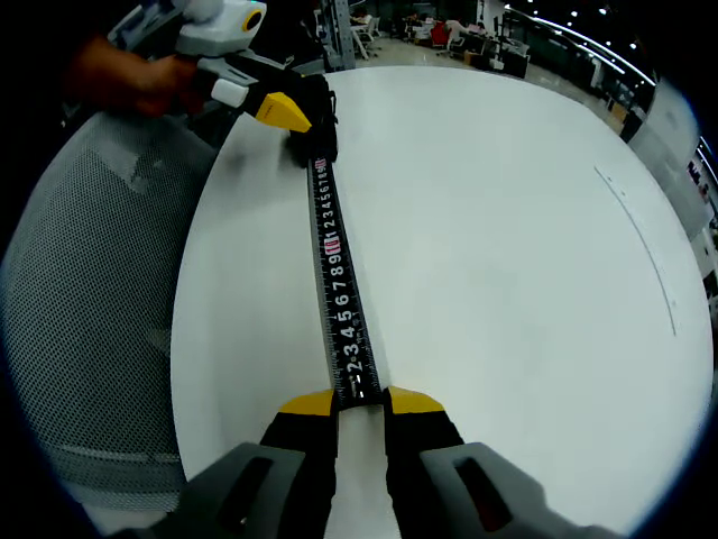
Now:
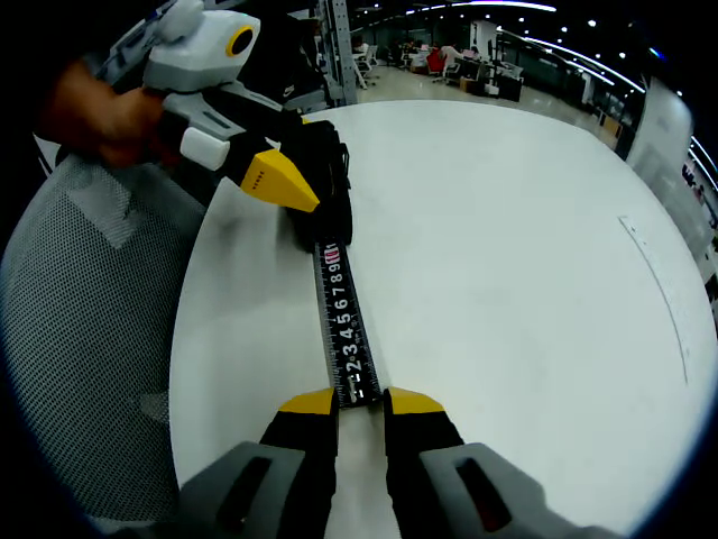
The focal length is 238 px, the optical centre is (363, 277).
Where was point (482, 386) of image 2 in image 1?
[439, 259]
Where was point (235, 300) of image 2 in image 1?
[241, 207]
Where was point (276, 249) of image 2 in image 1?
[277, 171]
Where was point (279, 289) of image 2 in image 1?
[278, 195]
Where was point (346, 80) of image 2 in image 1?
[345, 49]
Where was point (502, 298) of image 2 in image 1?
[459, 199]
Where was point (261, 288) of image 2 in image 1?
[264, 196]
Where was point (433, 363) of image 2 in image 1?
[396, 238]
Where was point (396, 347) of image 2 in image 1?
[366, 226]
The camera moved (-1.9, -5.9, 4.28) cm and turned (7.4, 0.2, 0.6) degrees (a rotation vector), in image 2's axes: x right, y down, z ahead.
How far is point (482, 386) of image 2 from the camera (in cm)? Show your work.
Same point in image 1: (439, 259)
Lens distortion: too large to triangulate
Depth by eye ≈ 12.1 cm
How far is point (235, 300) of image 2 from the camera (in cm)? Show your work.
Same point in image 1: (241, 207)
Lens distortion: too large to triangulate
Depth by eye ≈ 17.0 cm
